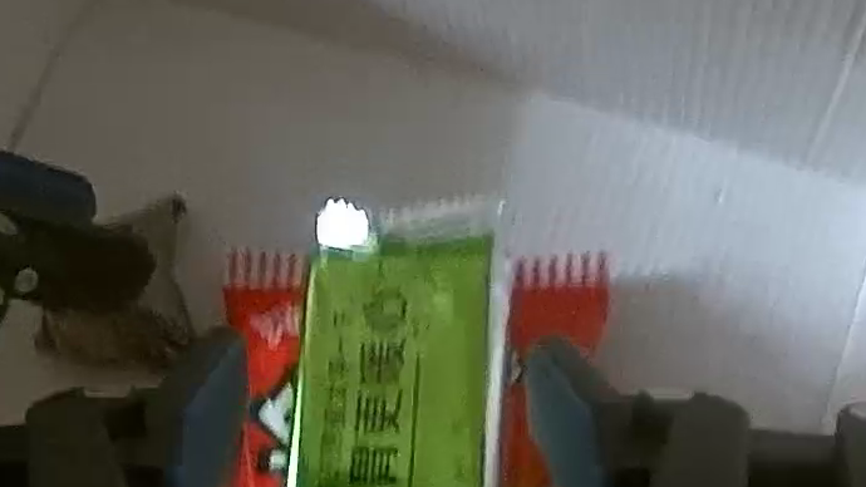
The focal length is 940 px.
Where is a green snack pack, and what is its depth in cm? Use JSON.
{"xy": [398, 399], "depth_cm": 13.0}
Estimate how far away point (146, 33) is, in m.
0.310
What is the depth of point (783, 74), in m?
0.201
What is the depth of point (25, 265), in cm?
14.0
